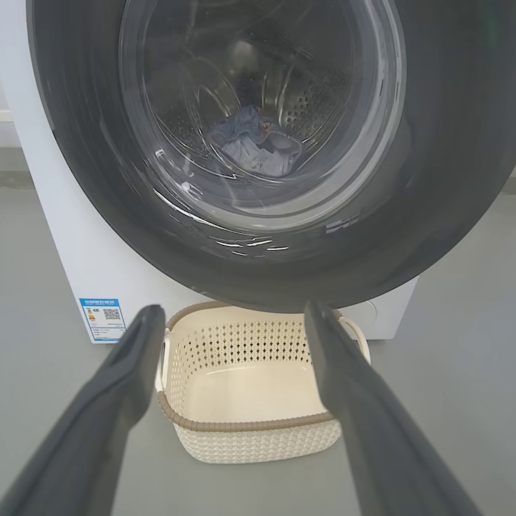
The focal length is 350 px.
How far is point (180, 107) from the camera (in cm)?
49.3
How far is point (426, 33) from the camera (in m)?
0.336
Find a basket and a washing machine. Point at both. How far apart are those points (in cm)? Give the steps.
Basket: pixel (236, 391), depth ≈ 59.8 cm
Washing machine: pixel (271, 140), depth ≈ 56.6 cm
Difference in the image plane ≈ 42.2 cm
Depth difference = 59.8 − 56.6 = 3.2 cm
Total distance = √(difference in the image plane² + depth difference²) = √(42.2² + 3.2²) = 42.3 cm
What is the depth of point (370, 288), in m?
0.369
